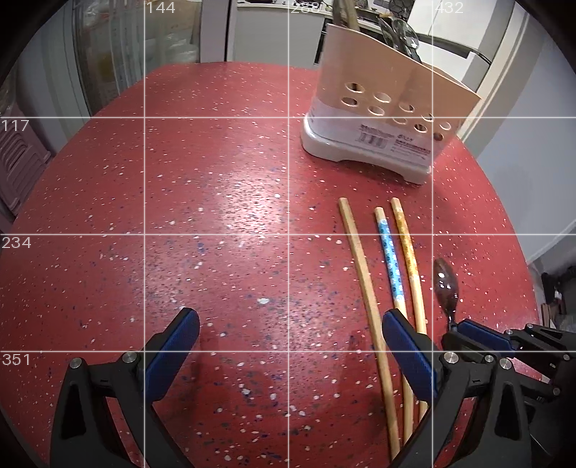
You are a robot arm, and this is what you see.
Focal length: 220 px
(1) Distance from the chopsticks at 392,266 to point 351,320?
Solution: around 0.052 m
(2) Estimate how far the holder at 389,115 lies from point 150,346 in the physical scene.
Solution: around 0.231 m
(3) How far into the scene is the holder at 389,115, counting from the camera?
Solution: around 0.158 m
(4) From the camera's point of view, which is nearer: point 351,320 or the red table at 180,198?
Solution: point 351,320
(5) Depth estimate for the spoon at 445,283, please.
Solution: around 0.159 m
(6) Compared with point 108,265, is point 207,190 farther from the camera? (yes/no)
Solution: yes
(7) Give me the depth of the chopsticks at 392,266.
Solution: around 0.152 m
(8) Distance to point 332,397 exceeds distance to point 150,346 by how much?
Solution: around 0.038 m
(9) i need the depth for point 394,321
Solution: around 0.098 m
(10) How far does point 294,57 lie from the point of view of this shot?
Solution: around 1.352 m
